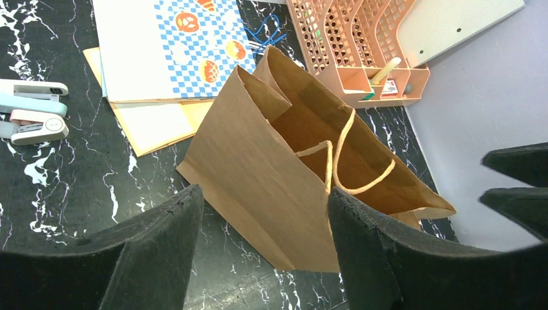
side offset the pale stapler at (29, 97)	34.8 cm left
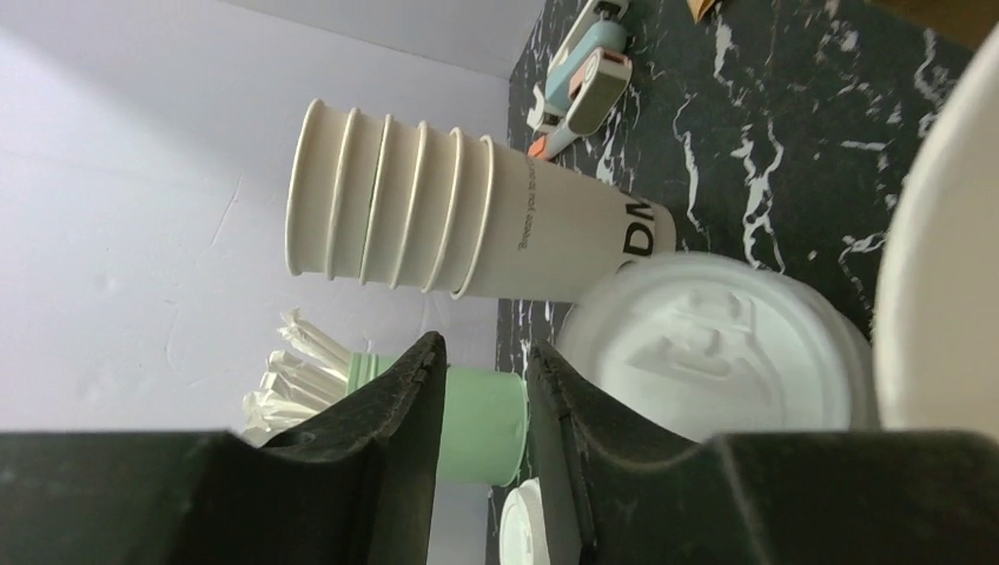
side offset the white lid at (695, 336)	7.5 cm right
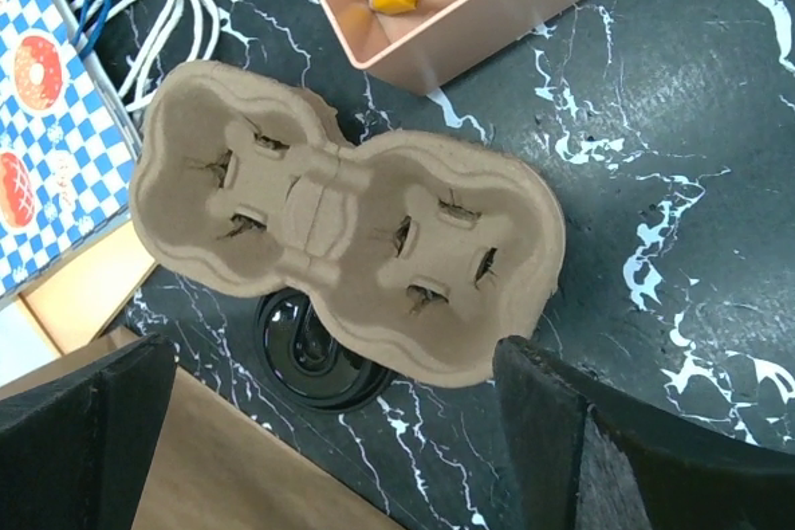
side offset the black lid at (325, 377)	1.1 cm left
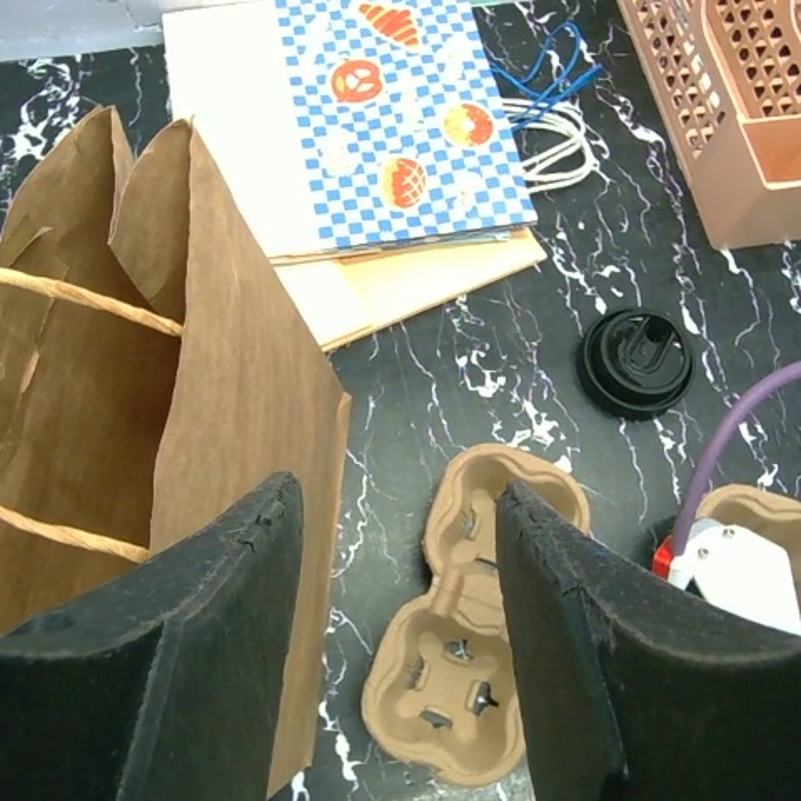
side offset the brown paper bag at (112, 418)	14.1 cm left
